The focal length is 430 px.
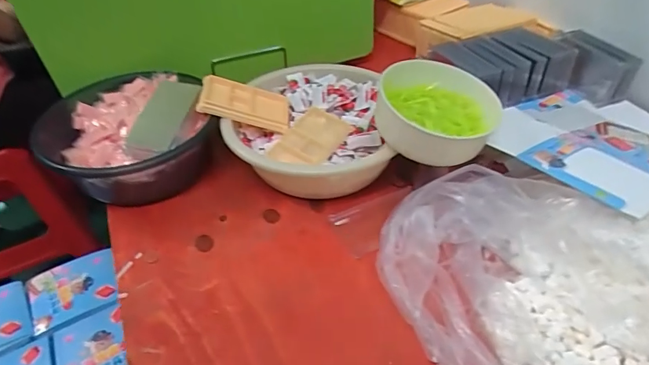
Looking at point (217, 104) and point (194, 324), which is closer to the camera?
point (194, 324)

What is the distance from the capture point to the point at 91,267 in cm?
89.2

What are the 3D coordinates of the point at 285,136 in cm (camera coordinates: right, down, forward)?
(-5.8, -6.9, 64.9)

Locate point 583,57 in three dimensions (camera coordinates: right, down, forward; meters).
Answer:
(0.461, -0.222, 0.765)

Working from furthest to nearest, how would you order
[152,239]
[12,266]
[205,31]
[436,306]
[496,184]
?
[12,266]
[205,31]
[152,239]
[496,184]
[436,306]

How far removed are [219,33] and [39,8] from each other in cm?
42.0

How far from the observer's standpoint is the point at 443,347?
1.452ft

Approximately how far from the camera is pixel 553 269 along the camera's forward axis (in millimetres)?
511

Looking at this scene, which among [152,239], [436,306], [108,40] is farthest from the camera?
[108,40]

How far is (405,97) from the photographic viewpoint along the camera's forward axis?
1.952 ft

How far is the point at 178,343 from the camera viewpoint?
479 millimetres

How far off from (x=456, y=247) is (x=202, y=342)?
0.325 metres

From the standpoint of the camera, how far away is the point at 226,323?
501 millimetres

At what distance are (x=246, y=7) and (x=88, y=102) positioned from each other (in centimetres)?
33.2

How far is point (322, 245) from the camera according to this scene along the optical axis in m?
0.573

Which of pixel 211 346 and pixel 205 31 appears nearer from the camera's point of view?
pixel 211 346

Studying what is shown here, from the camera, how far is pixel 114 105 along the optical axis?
72.7 centimetres

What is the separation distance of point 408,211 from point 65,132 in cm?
55.2

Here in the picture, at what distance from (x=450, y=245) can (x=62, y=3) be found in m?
0.801

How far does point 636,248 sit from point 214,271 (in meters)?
0.488

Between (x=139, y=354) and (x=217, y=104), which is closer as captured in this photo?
(x=139, y=354)

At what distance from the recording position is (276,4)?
1.738 feet

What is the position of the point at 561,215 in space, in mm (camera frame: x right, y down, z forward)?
(281, 39, 509)
